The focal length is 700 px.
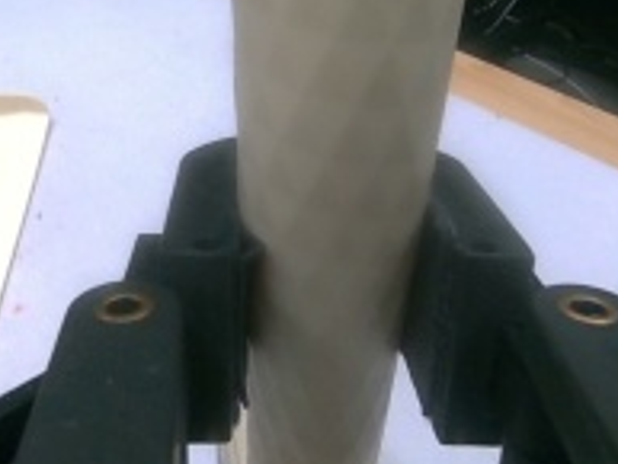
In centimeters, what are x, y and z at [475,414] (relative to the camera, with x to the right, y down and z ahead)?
(1.9, 2.1, 8.5)

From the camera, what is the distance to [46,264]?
0.320 metres

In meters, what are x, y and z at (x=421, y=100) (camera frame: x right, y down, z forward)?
(0.012, -0.014, 0.074)

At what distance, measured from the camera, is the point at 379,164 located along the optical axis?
7.6 cm

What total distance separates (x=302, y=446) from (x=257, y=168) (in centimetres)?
4.8

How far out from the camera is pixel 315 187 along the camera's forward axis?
77mm

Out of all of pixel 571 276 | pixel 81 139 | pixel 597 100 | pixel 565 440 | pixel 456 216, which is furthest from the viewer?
pixel 597 100

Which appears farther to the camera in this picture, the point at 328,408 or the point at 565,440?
the point at 328,408

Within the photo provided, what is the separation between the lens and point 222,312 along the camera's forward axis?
7.9cm

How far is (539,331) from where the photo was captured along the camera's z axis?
72 millimetres

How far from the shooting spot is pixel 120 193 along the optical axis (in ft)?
1.194

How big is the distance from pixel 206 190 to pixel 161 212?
27.1 centimetres

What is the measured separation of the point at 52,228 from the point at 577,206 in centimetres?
27.9

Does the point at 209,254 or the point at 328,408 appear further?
the point at 328,408

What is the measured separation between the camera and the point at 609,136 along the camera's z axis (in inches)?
19.03

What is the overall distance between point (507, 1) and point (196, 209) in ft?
6.249

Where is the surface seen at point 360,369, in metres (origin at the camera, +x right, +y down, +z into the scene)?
(0.007, 0.018, 0.096)

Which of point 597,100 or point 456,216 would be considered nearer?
point 456,216

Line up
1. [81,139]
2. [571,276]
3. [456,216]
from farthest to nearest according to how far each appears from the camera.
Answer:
[81,139] → [571,276] → [456,216]

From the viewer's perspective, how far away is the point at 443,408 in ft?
0.279

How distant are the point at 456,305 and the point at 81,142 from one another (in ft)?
1.164

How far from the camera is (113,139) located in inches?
15.86
